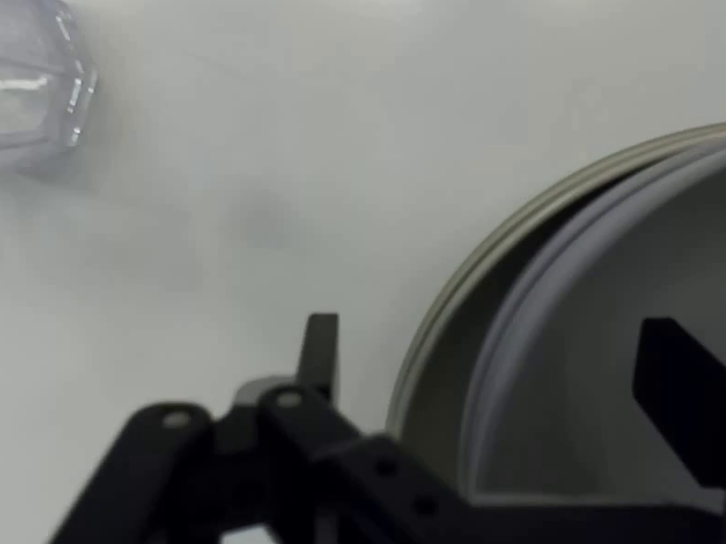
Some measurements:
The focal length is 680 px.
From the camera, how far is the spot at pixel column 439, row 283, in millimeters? 248 millimeters.
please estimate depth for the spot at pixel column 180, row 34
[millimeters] 240 millimeters.
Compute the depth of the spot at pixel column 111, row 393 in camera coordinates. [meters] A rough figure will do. 0.27 meters.
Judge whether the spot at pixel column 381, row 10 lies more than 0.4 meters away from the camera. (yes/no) No.
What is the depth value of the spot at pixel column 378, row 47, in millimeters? 235 millimeters.
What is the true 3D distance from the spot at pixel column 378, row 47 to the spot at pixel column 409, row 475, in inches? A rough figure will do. 7 inches.
